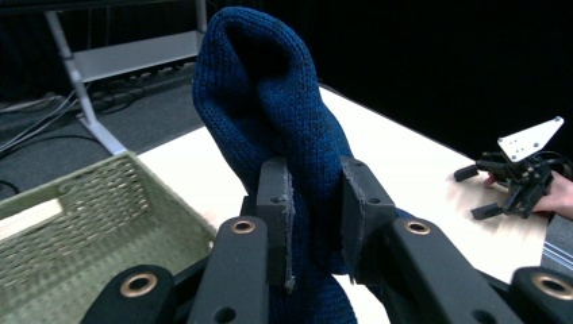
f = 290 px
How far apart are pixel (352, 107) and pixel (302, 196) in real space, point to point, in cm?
67.2 centimeters
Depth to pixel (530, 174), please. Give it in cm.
45.1 centimeters
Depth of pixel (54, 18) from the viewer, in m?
1.250 meters
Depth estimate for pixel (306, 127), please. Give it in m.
0.092 meters
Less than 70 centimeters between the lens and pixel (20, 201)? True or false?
true
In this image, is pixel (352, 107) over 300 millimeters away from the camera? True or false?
true
